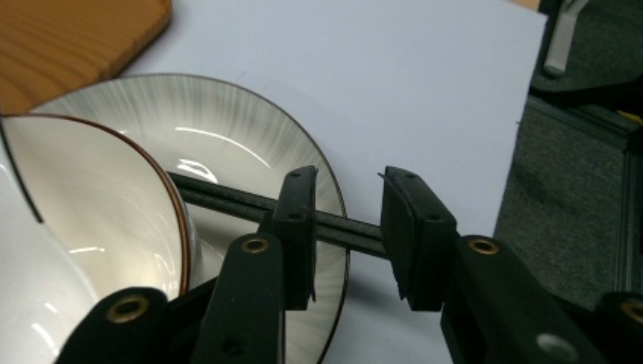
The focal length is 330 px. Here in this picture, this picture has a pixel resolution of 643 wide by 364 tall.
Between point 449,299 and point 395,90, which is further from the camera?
point 395,90

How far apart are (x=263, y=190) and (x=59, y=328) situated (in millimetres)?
95

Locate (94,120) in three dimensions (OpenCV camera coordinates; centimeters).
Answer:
(-11.7, -3.2, 17.0)

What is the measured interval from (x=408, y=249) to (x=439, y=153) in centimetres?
13.2

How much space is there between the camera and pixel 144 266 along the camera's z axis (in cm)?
13.9

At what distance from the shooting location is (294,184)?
0.092 meters

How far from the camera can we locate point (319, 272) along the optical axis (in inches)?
5.46

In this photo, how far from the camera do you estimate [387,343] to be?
151mm

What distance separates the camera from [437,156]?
0.196 m

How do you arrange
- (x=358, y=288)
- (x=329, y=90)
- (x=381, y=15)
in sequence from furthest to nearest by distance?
(x=381, y=15), (x=329, y=90), (x=358, y=288)

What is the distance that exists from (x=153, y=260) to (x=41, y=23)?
195 millimetres

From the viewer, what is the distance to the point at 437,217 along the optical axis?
0.075 m

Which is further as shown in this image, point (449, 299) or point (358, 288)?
point (358, 288)

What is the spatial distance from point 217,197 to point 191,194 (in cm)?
1.1

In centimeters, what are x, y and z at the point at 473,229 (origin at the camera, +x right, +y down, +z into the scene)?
(8.2, 2.6, 17.7)

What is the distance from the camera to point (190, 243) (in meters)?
0.093

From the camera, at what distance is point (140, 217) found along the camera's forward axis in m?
0.135

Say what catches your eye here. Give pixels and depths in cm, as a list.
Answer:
- chopsticks [349,228]: 12.0 cm
- plate [226,129]: 17.8 cm
